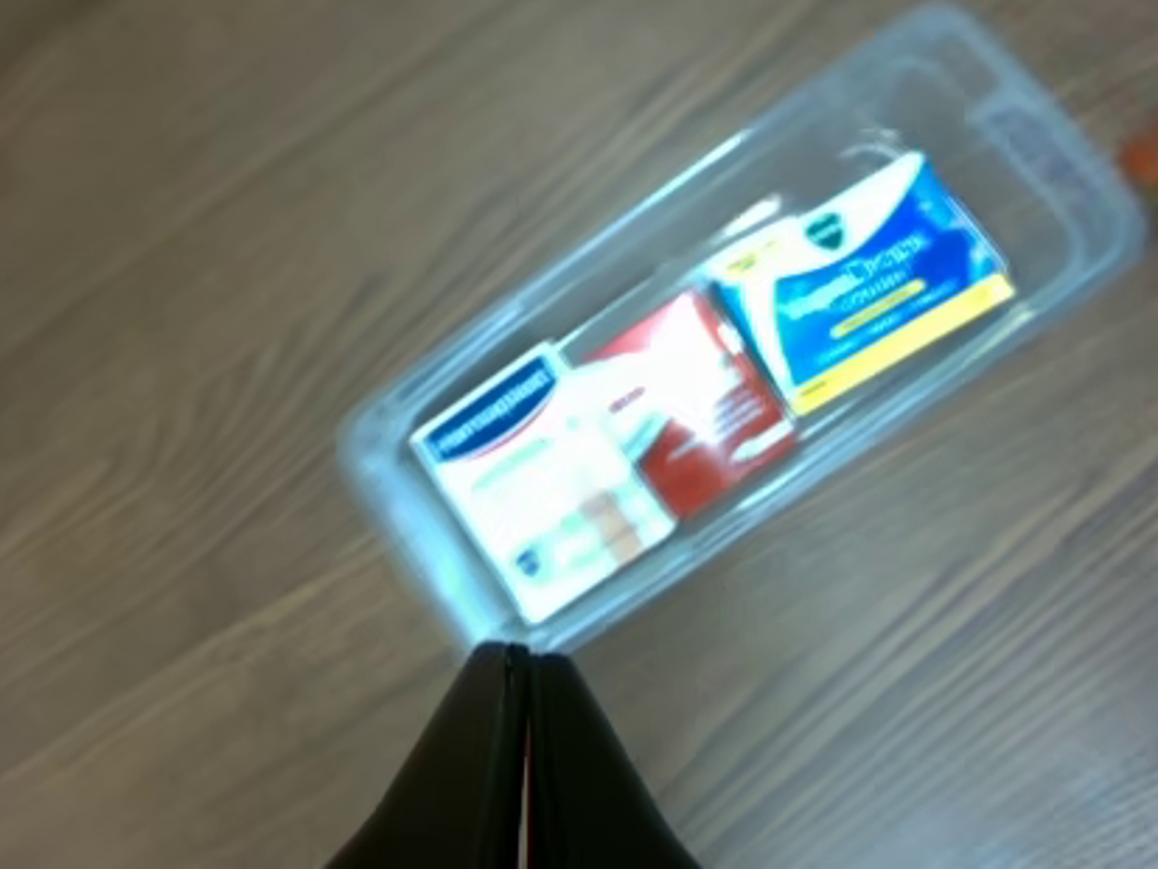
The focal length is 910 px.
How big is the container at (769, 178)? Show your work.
True size ≈ 32.2 cm
Opposite edges: (411, 570), (1058, 112)
Apparent size = sqrt((1058 - 411)^2 + (570 - 112)^2) = 793 px
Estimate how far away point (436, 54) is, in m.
0.512
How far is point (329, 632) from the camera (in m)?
0.480
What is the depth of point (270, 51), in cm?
52.9
